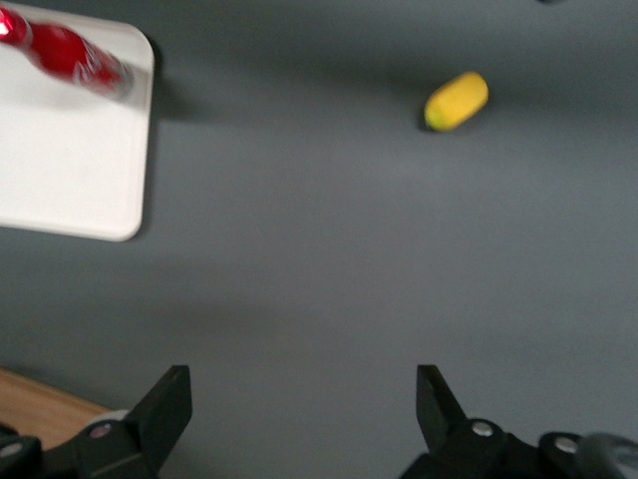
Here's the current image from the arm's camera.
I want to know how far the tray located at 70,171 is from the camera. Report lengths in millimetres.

490

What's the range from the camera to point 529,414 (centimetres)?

60.3

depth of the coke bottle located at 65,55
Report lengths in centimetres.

35.8

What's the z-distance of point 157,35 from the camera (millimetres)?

474

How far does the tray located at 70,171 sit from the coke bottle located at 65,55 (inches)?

7.0

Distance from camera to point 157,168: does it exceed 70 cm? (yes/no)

No.

